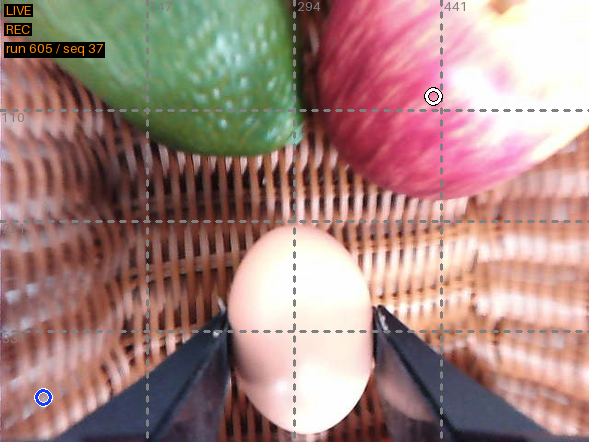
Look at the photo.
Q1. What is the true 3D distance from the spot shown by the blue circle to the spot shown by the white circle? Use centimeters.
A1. 12.0 cm.

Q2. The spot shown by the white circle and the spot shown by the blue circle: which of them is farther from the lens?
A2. The spot shown by the blue circle.

